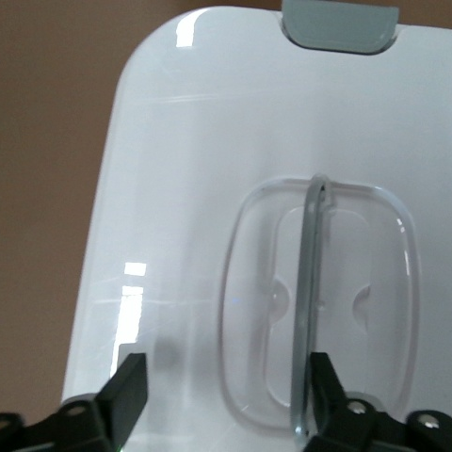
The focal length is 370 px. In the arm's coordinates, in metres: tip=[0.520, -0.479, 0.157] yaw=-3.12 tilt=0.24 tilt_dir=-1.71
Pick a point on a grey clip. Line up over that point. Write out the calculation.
Grey clip: pixel (341, 23)
Where the gripper would land: (229, 355)
Offset right in the picture: about 0.072 m
Offset up in the picture: about 0.200 m
Picture right, in the arm's axes = (cos(yaw), sin(yaw)) = (cos(-3.12), sin(-3.12)) = (-1.000, -0.022)
Picture up, in the arm's axes = (-sin(yaw), cos(yaw)) = (0.022, -1.000)
Move = offset right * picture right + offset up * picture up = 0.072 * (-1.000, -0.022) + 0.200 * (0.022, -1.000) = (-0.068, -0.202) m
Target = tip + move = (0.520, -0.479) + (-0.068, -0.202) = (0.452, -0.681) m
Length of the move = sqrt((-0.068)^2 + (-0.202)^2) = 0.213 m
Lined up already (within 0.02 m)? 0.213 >= 0.02, so no
